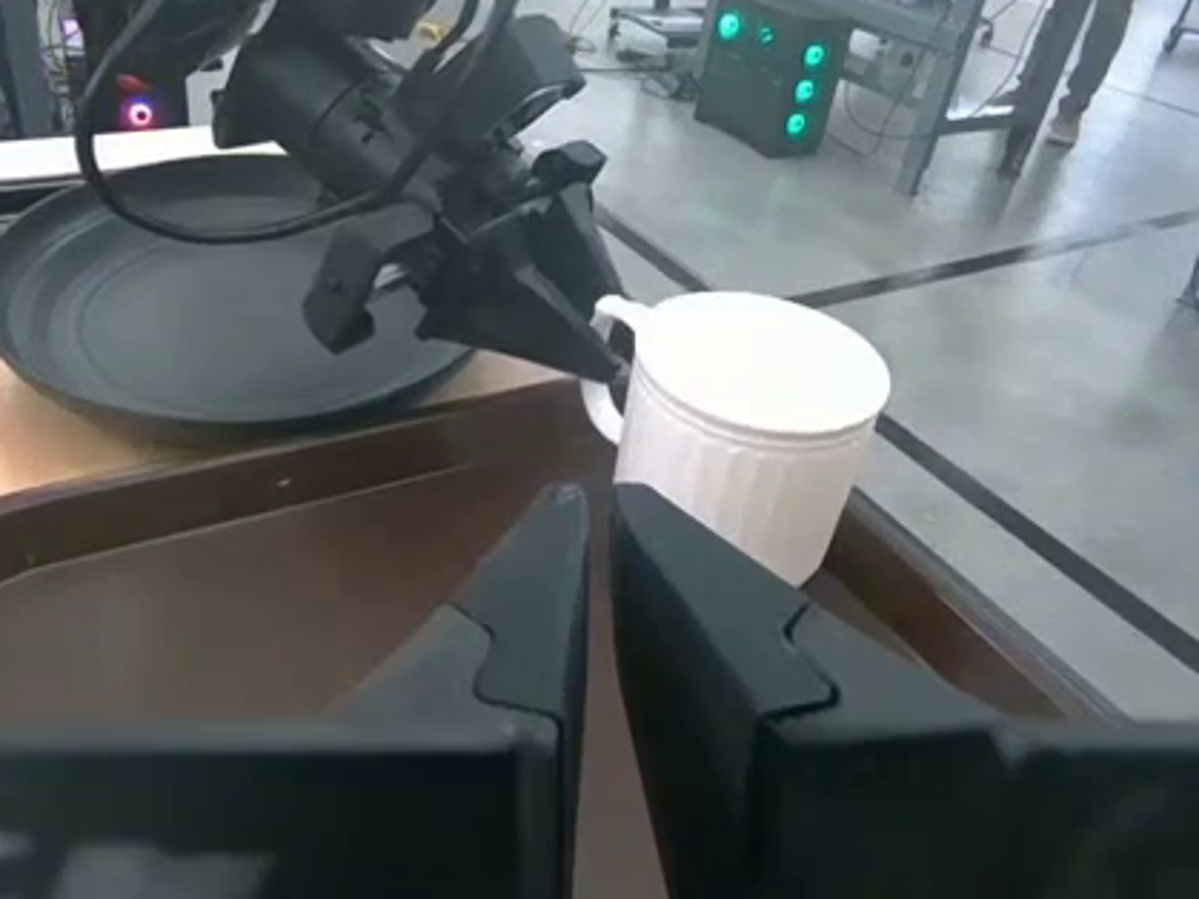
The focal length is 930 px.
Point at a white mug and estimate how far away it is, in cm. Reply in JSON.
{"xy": [759, 382], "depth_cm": 30.9}
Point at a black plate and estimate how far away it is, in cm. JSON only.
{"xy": [141, 324], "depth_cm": 46.2}
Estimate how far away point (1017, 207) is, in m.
3.379
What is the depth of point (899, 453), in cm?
204.9
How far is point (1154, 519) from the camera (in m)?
1.938
